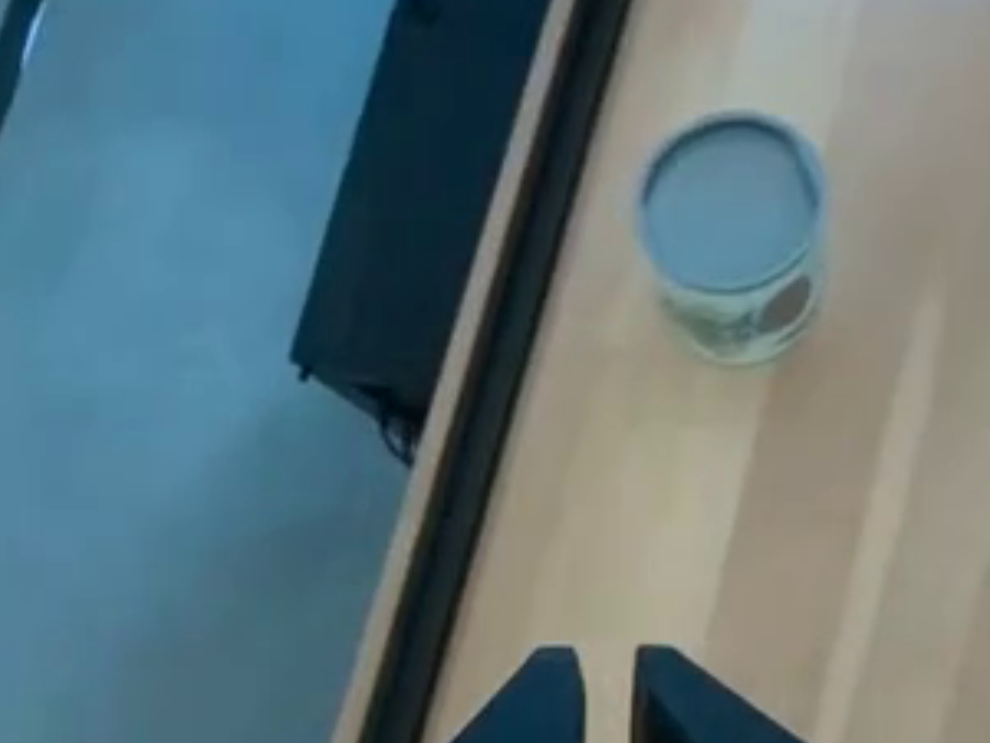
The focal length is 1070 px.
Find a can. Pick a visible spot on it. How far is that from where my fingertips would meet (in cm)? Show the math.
Where the fingertips would meet: pixel (601, 694), depth ~ 11.0 cm
Can: pixel (731, 185), depth ~ 36.3 cm
Forward = object depth - fingertip depth = 36.3 - 11.0 = 25.3 cm
Right of the fingertips ~ 6.8 cm
Down from the fingertips ~ -12.9 cm
Distance = sqrt(forward**2 + right**2 + down**2) = sqrt(25.3**2 + 6.8**2 + (-12.9)**2) = 29.2 cm
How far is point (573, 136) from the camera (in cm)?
45.9
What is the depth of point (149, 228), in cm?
160.7
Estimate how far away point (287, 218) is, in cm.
153.7
